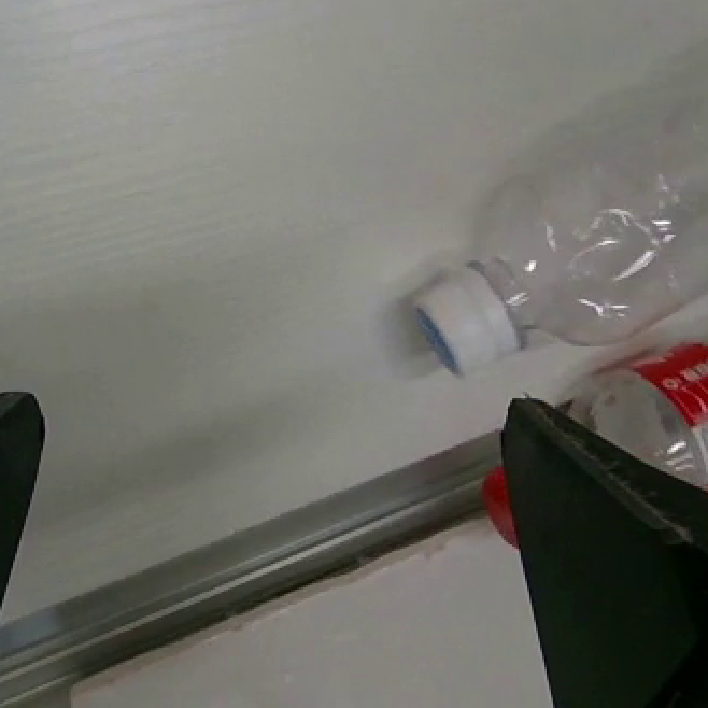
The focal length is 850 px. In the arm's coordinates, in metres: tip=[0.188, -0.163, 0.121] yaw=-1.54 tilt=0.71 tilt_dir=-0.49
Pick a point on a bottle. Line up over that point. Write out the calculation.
Bottle: pixel (681, 177)
Spot straight below the gripper: (132, 279)
Offset right in the picture ≈ 0.203 m
Offset up in the picture ≈ 0.022 m
Picture right, in the arm's axes = (cos(yaw), sin(yaw)) = (cos(-1.54), sin(-1.54)) = (0.031, -1.000)
Picture up, in the arm's axes = (-sin(yaw), cos(yaw)) = (1.000, 0.031)
Move = offset right × picture right + offset up × picture up = 0.203 × (0.031, -1.000) + 0.022 × (1.000, 0.031) = (0.028, -0.202) m
New position = tip + move = (0.188, -0.163) + (0.028, -0.202) = (0.216, -0.365) m
Distance to move = √(0.028² + (-0.202)²) = 0.204 m
Lined up before the move (within 0.02 m)? 0.204 ≥ 0.02, so no
